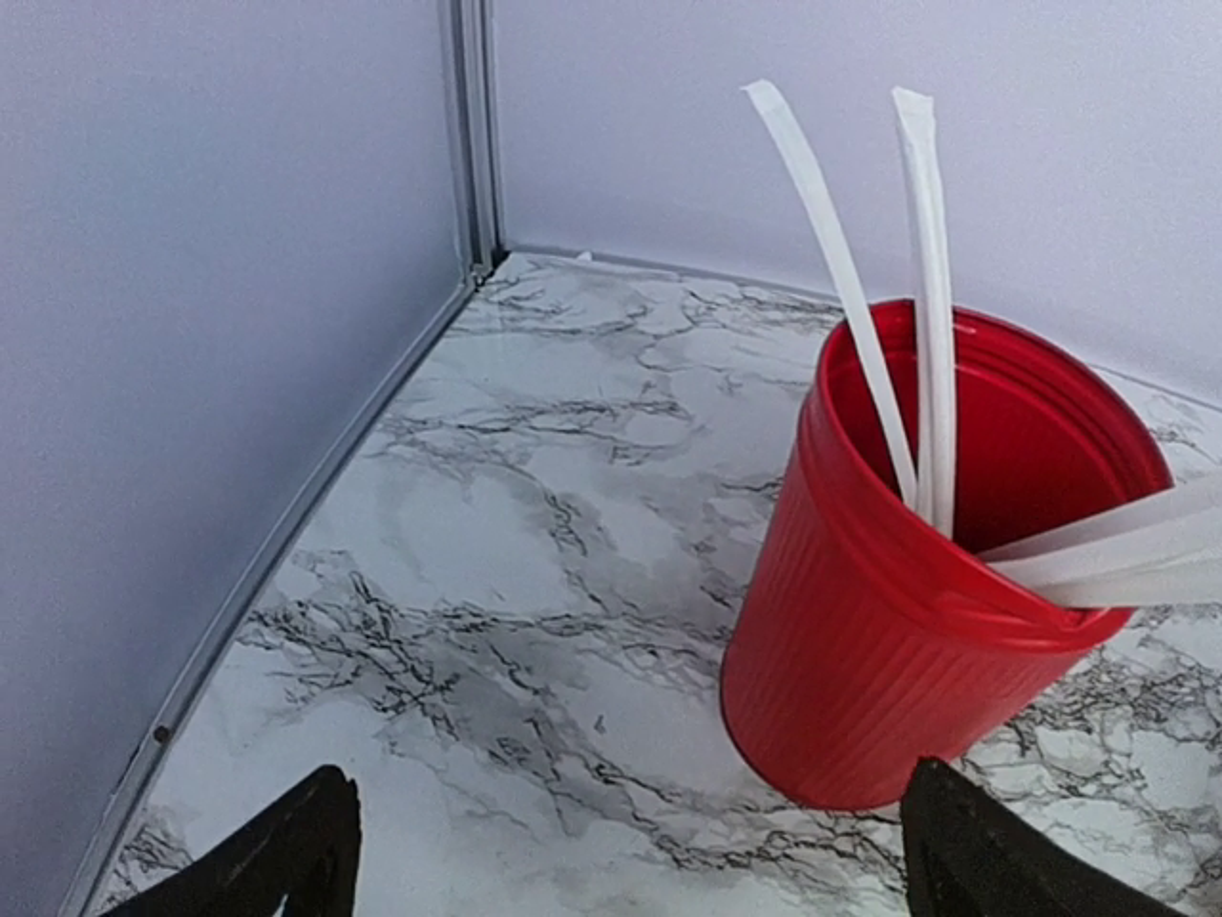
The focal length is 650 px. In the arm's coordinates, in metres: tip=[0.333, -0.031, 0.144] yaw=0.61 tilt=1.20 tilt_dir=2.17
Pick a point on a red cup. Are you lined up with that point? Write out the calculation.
Red cup: pixel (881, 650)
Where the gripper would land if lowered straight down: (614, 897)
Error right in the image ≈ 0.061 m
Error up in the image ≈ 0.040 m
Image right, in the arm's axes = (cos(yaw), sin(yaw)) = (cos(0.61), sin(0.61)) = (0.820, 0.573)
Image up, in the arm's axes = (-sin(yaw), cos(yaw)) = (-0.573, 0.820)
Move = error right * image right + error up * image up = 0.061 * (0.820, 0.573) + 0.040 * (-0.573, 0.820) = (0.027, 0.068) m
New position = tip + move = (0.333, -0.031) + (0.027, 0.068) = (0.360, 0.037) m
Length of the move = sqrt(0.027^2 + 0.068^2) = 0.073 m
Lined up (within 0.02 m)? 0.073 >= 0.02, so no
